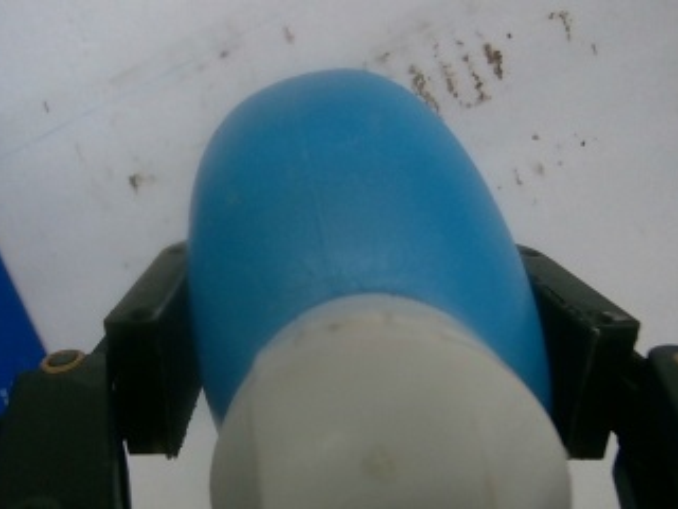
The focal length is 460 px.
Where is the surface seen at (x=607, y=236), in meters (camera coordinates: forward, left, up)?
(0.226, -0.125, 0.009)

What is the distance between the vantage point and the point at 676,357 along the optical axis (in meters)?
0.072

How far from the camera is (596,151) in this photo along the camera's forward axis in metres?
0.220

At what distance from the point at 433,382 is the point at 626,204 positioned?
212 mm

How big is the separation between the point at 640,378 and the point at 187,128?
206 millimetres

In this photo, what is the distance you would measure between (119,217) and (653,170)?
25.6cm

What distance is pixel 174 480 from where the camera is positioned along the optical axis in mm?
245

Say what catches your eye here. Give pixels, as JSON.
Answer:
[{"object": "white cap", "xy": [384, 423]}, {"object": "blue bottle", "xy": [352, 213]}]

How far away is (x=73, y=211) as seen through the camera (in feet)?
0.738

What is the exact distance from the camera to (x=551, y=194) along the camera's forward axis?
223mm

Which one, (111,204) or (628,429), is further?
(111,204)

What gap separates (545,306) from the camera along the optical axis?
3.33 inches

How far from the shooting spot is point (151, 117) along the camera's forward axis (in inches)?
8.61

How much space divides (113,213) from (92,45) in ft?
0.268

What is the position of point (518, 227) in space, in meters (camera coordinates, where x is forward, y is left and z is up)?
(0.225, -0.084, 0.013)

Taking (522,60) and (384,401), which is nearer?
(384,401)

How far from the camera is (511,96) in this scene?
0.217 metres

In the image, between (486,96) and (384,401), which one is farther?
(486,96)
